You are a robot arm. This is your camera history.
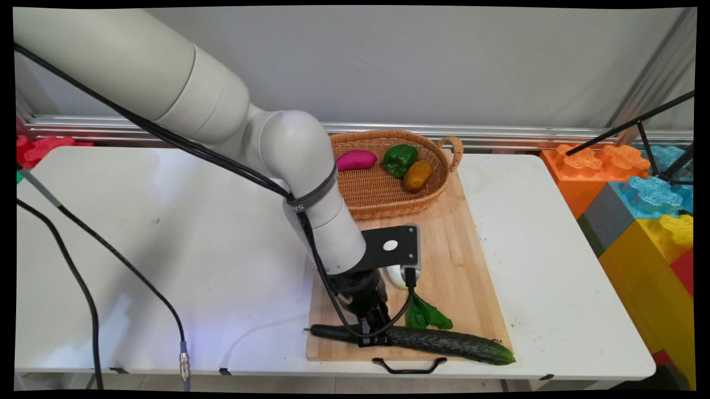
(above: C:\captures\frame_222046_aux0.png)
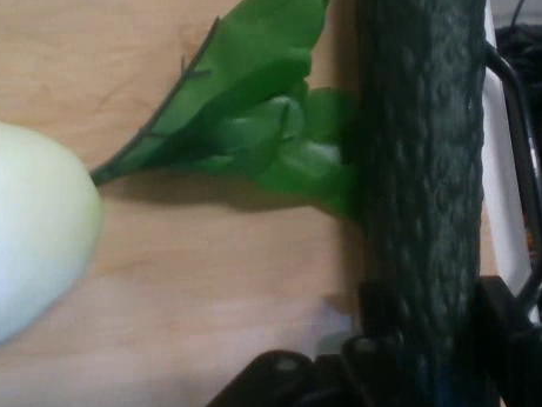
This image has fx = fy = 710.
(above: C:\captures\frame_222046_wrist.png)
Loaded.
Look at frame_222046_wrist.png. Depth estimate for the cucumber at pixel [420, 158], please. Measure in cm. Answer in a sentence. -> The distance between the lens and the cucumber at pixel [420, 158] is 17.6 cm.
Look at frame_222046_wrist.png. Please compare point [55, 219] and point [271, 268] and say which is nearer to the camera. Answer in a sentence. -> Comparing how far point [55, 219] and point [271, 268] are from the camera, the nearer is point [55, 219].
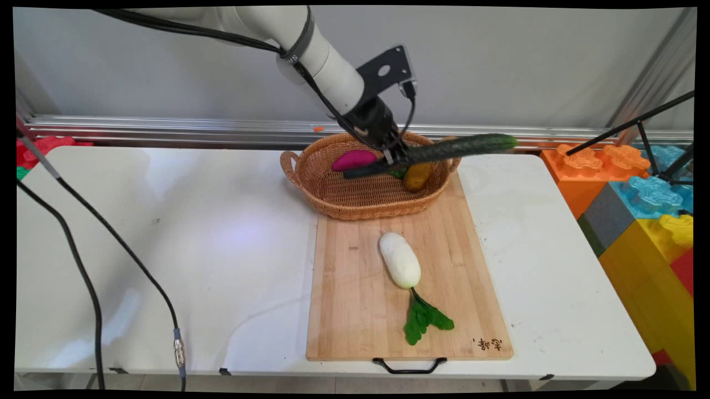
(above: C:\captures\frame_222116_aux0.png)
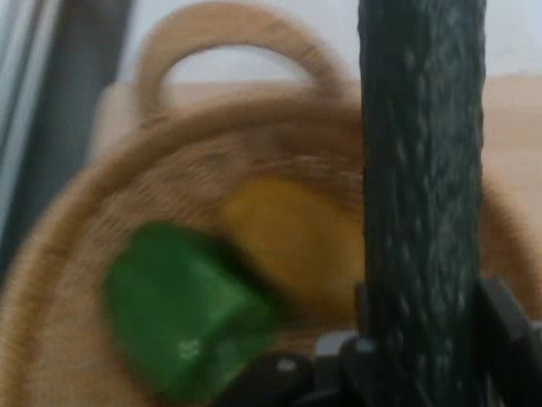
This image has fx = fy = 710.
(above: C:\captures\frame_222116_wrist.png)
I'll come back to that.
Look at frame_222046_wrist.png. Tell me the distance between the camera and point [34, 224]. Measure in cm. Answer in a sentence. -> From where the picture was taken, point [34, 224] is about 17.1 cm away.
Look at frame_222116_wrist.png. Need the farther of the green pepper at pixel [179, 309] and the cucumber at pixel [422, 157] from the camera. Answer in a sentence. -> Ranking the green pepper at pixel [179, 309] and the cucumber at pixel [422, 157] by depth, the farther comes out as the green pepper.
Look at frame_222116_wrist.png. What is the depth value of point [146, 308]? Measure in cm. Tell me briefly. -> The image puts point [146, 308] at a depth of 36.9 cm.
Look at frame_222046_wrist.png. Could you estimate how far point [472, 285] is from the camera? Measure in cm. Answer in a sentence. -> By my estimate, point [472, 285] is 17.5 cm from the camera.
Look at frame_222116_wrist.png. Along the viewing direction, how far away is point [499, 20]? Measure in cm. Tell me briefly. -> The distance between the lens and point [499, 20] is 42.5 cm.
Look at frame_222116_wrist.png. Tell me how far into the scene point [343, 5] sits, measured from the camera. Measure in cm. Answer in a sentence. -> Relative to the camera, point [343, 5] sits at a depth of 45.1 cm.
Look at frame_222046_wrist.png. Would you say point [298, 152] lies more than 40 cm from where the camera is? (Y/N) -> N
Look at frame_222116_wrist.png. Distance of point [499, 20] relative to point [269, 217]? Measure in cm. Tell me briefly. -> The distance of point [269, 217] from point [499, 20] is about 19.1 cm.
